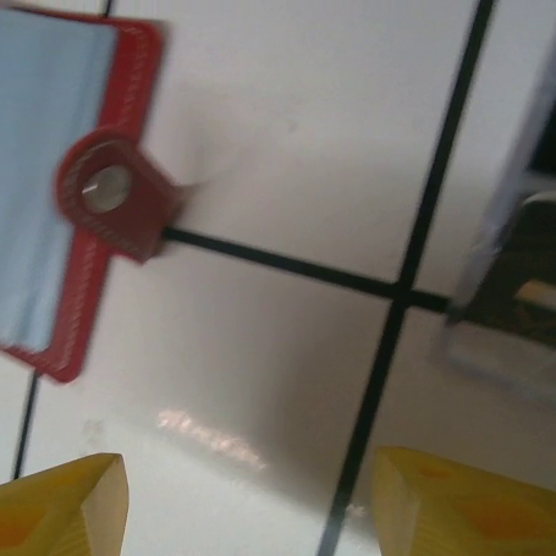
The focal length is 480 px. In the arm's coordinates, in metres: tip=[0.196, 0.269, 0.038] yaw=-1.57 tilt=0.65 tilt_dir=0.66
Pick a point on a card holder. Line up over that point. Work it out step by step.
Card holder: pixel (5, 225)
Spot straight below the gripper: (293, 441)
Gap right in the picture ≈ -0.096 m
Gap up in the picture ≈ 0.061 m
Picture right, in the arm's axes = (cos(yaw), sin(yaw)) = (cos(-1.57), sin(-1.57)) = (0.001, -1.000)
Picture up, in the arm's axes = (-sin(yaw), cos(yaw)) = (1.000, 0.001)
Move = gap right × picture right + gap up × picture up = -0.096 × (0.001, -1.000) + 0.061 × (1.000, 0.001) = (0.061, 0.096) m
New position = tip + move = (0.196, 0.269) + (0.061, 0.096) = (0.257, 0.365) m
Distance to move = √(0.061² + 0.096²) = 0.114 m
Lined up before the move (within 0.02 m)? 0.114 ≥ 0.02, so no
